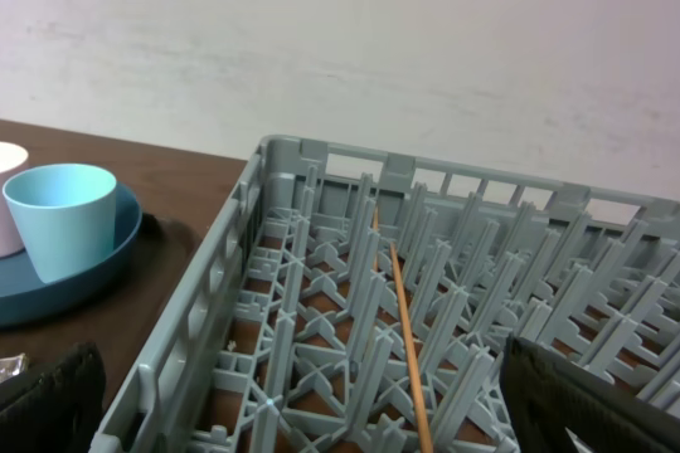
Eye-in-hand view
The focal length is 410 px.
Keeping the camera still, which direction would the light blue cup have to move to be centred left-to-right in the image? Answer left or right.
right
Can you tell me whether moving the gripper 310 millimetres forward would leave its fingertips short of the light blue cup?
no
